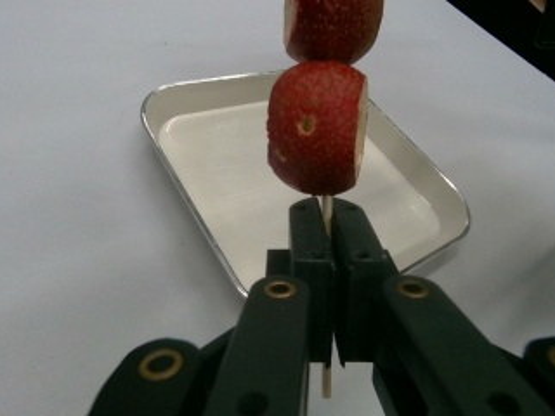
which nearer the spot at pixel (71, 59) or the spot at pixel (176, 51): The spot at pixel (71, 59)
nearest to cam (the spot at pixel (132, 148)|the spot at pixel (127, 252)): The spot at pixel (127, 252)
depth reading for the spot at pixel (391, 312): 2.6 inches
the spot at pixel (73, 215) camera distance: 6.5 inches
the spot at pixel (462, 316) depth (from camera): 2.5 inches
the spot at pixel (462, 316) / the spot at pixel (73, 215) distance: 6.3 inches
